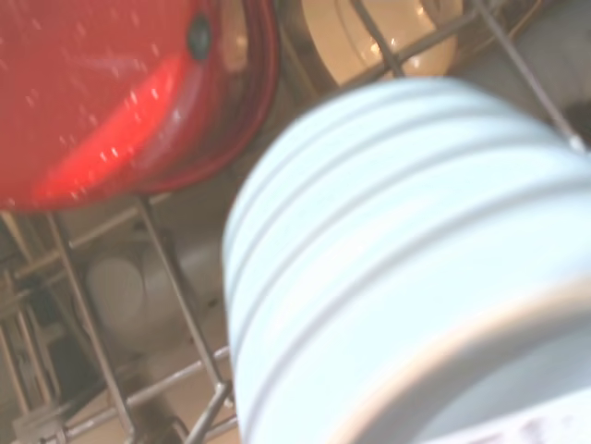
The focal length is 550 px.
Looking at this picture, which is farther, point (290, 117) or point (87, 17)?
point (290, 117)

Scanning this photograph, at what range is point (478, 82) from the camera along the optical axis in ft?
0.58

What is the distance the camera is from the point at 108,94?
0.10 metres

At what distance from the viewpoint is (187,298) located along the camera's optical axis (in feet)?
0.60

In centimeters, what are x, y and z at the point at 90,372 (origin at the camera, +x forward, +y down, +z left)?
(19.7, 5.2, 7.6)

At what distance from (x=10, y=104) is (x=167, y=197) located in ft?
0.28

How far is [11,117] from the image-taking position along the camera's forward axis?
0.11m

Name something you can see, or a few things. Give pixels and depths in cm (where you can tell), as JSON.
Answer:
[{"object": "mug cup", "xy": [397, 258]}, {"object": "red cup", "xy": [111, 92], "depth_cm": 10.5}]

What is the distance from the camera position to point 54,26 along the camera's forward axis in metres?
0.10

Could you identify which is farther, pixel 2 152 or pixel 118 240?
pixel 118 240

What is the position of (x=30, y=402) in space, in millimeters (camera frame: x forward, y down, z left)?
(186, 59, 91)

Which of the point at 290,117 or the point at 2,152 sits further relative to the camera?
the point at 290,117

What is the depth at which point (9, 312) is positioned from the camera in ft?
0.63

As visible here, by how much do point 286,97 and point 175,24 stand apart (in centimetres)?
8.5

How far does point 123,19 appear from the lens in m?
0.10

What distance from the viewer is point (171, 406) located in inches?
7.64

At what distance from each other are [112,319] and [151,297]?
0.051 feet
